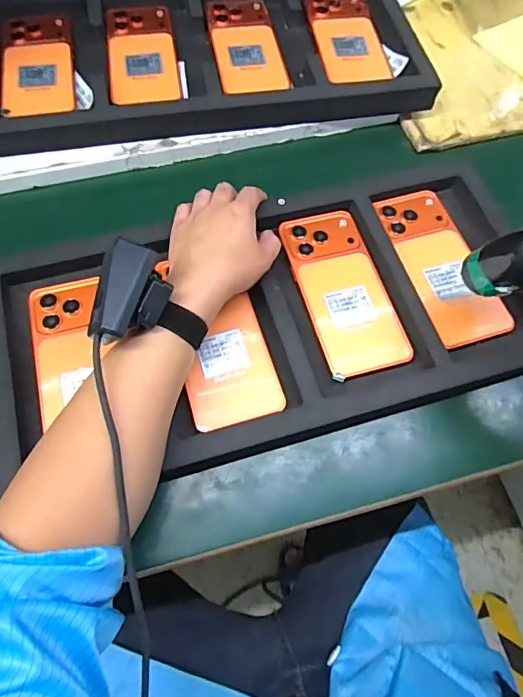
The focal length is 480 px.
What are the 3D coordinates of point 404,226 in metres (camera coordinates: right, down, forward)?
(0.137, -0.121, 0.475)

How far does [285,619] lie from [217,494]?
0.840 ft

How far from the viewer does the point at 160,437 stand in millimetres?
336

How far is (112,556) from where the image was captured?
288 mm

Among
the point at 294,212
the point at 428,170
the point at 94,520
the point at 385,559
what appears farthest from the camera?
the point at 385,559

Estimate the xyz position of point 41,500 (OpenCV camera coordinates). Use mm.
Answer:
(-132, 90, 281)

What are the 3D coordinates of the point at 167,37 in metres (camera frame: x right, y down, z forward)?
(-0.109, -0.355, 0.523)

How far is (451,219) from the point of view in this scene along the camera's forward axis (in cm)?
48.9

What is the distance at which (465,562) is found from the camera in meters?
1.125

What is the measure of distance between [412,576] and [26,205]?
582 millimetres

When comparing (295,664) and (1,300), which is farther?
(295,664)

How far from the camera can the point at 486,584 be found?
1110mm

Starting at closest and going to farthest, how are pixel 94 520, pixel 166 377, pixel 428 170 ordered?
pixel 94 520 → pixel 166 377 → pixel 428 170

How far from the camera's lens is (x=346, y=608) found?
54.2 cm

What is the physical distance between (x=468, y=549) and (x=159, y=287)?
1075mm

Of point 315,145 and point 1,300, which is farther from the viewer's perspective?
point 315,145

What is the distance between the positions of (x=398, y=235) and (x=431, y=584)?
1.263ft

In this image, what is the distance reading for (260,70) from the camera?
516 mm

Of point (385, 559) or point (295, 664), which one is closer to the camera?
point (295, 664)

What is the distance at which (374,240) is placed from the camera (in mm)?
463

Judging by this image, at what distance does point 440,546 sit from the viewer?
61.2cm

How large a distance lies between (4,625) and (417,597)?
45.0 cm

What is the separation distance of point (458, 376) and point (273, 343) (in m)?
0.154
